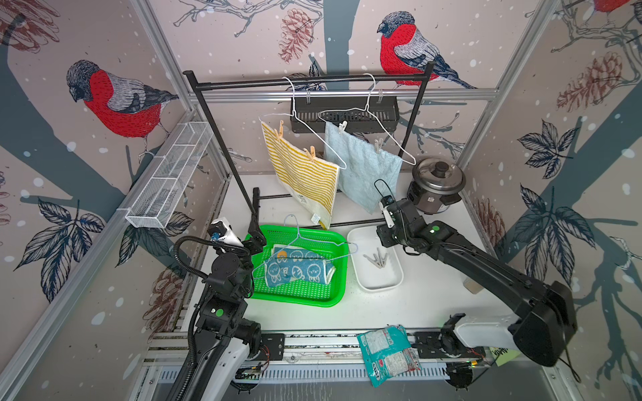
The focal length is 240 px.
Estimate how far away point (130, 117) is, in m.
0.707
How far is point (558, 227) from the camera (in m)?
0.696
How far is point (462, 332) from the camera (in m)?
0.618
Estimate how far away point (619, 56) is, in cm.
53.5
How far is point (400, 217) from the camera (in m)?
0.625
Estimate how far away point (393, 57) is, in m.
0.880
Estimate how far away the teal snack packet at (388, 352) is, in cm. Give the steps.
True size ≈ 14.9 cm
Opposite edges: (364, 361), (411, 344)
Size in pixels = √((411 − 364)² + (361 − 344)²) = 50 px
Distance from the camera = focal length × true size ÷ size in pixels = 240 × 14.9 ÷ 50 = 71.5 cm
